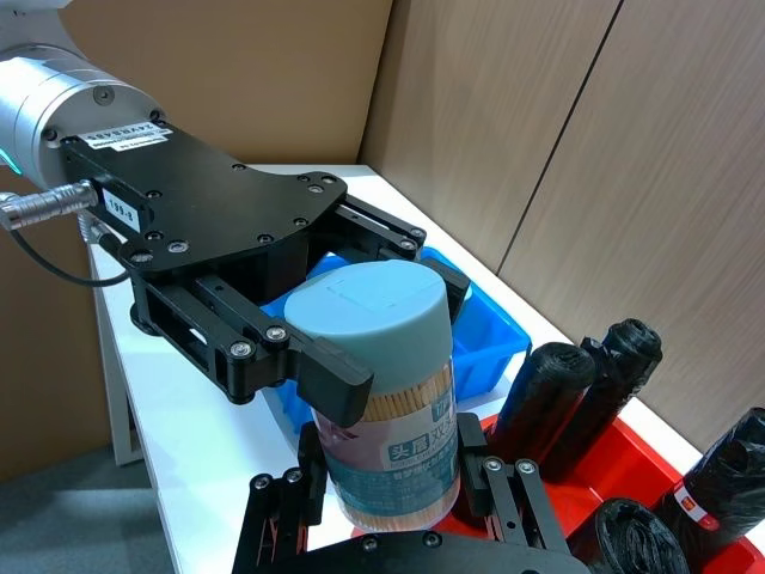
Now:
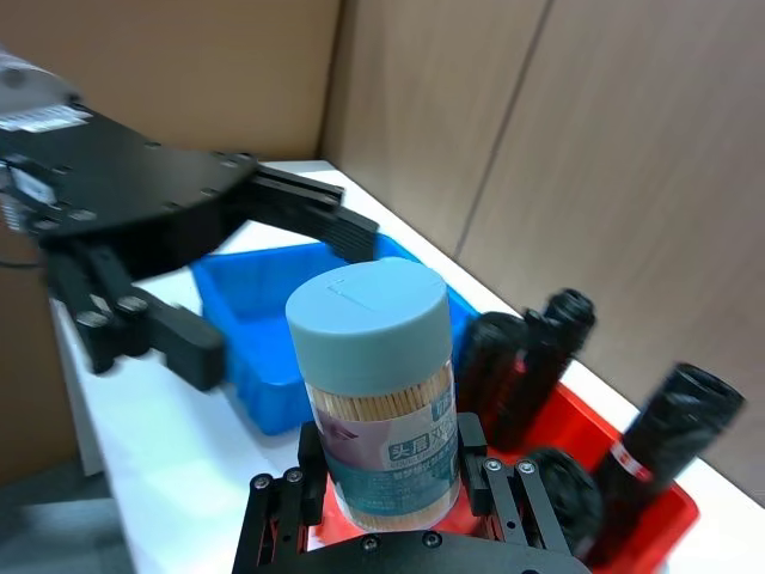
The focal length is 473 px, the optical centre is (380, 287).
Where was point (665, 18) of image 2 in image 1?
[746, 35]
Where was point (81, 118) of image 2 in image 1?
[163, 135]
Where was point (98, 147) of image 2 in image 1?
[185, 169]
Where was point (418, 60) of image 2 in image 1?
[471, 69]
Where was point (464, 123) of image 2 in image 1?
[515, 136]
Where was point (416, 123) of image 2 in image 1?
[464, 133]
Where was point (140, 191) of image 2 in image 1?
[232, 221]
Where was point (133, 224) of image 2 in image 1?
[228, 258]
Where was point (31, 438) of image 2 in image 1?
[67, 425]
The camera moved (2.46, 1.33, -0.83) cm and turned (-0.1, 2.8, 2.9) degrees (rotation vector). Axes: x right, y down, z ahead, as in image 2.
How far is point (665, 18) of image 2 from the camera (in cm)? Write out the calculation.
Same point in image 1: (746, 35)
Lens distortion: small
With the camera's turn undone = (746, 35) rotated by (0.1, -2.8, -2.9) degrees = (698, 26)
Disparity in x = 698 - 665 = 33 px
Pixels from centre = 698 - 380 = 318 px
Depth = (focal length * move right - pixels from centre * move ahead) / disparity = (473 * 2.46 - 318 * (-0.83)) / 33 = (1163.58 - (-263.94)) / 33 = 1427.52 / 33 = 43.3 cm
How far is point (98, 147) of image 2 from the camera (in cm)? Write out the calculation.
Same point in image 1: (185, 169)
Lens distortion: small
With the camera's turn undone = (185, 169) rotated by (0.1, -2.8, -2.9) degrees = (151, 176)
Disparity in x = 151 - 98 = 53 px
Pixels from centre = 151 - 380 = -229 px
Depth = (focal length * move right - pixels from centre * move ahead) / disparity = (473 * 2.46 - (-229) * (-0.83)) / 53 = (1163.58 - 190.07) / 53 = 973.51 / 53 = 18.4 cm
